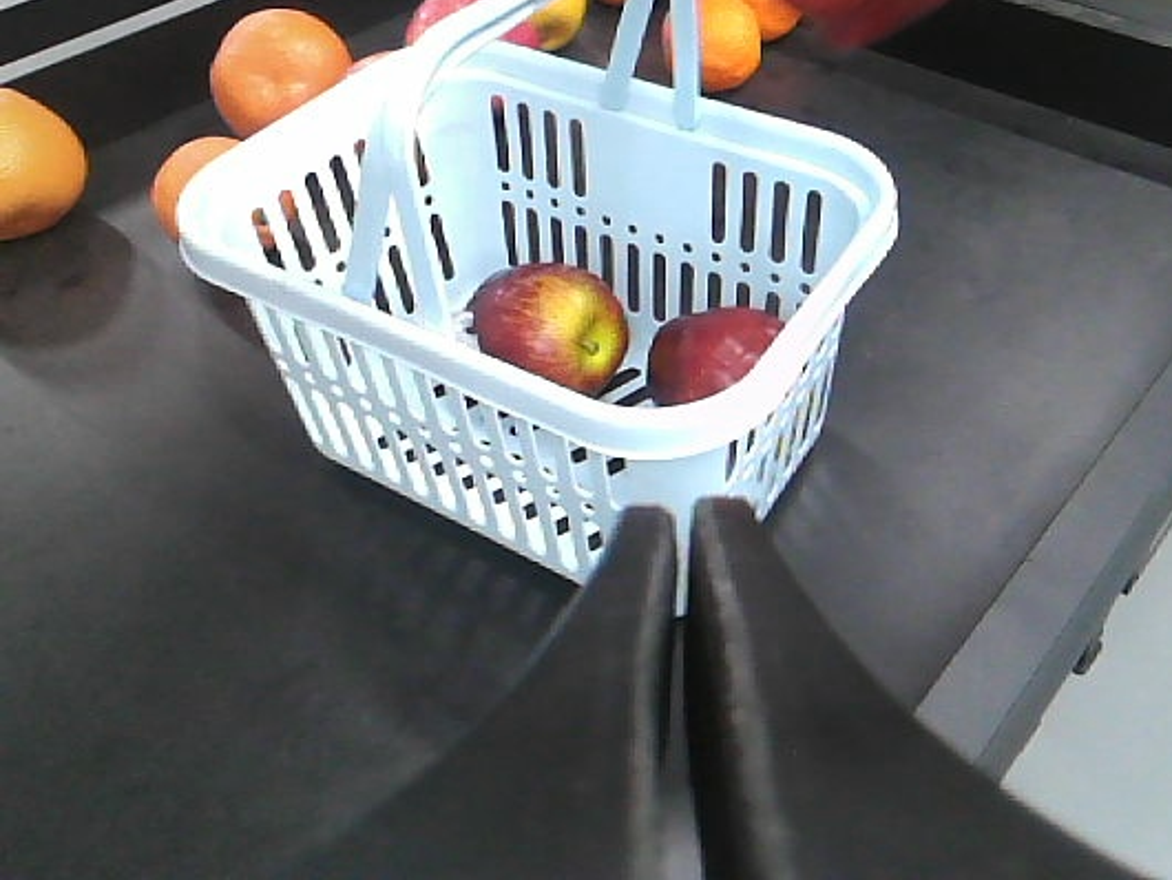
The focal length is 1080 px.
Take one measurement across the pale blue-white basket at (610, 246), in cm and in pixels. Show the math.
Physical span: about 25.3 cm
Edge pixels: (352, 468), (763, 115)
Span in pixels = sqrt((763 - 352)^2 + (468 - 115)^2) = 542 px
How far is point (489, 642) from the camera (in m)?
0.47
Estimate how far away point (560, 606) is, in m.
0.48
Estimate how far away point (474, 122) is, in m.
0.57
